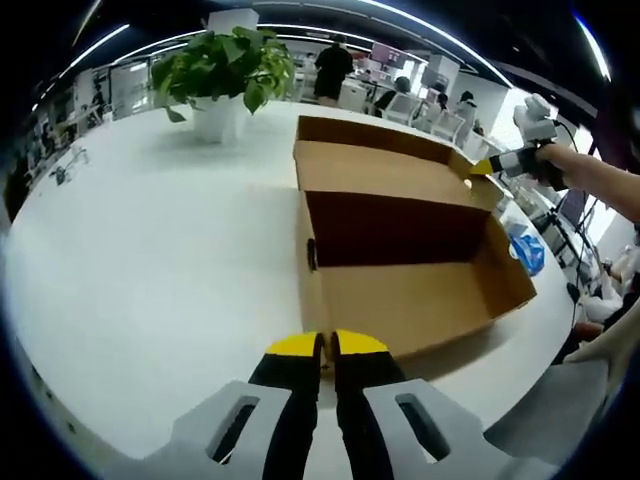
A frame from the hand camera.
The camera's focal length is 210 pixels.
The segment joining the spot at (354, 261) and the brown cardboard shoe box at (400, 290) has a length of 6.4 centimeters.
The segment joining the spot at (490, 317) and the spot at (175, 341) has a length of 39.1 centimeters.
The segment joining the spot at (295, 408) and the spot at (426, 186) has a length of 27.8 centimeters.
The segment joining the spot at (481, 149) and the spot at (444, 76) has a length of 188.1 centimeters.
